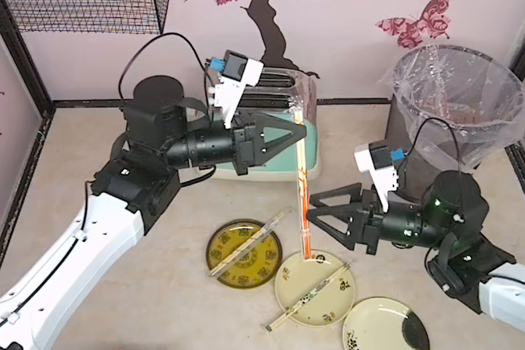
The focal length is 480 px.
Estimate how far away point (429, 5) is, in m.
1.098
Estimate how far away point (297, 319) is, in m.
0.870
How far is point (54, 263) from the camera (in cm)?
46.9
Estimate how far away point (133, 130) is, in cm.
55.0
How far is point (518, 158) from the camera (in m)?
1.175
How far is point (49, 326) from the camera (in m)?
0.446
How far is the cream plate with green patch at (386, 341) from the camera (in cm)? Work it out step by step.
Opposite edges: (341, 341), (430, 341)
Real size ≈ 15.4 cm
Apparent size = 430 − 341 = 89 px
Distance = focal length × real size ÷ apparent size = 480 × 15.4 ÷ 89 = 83.1 cm
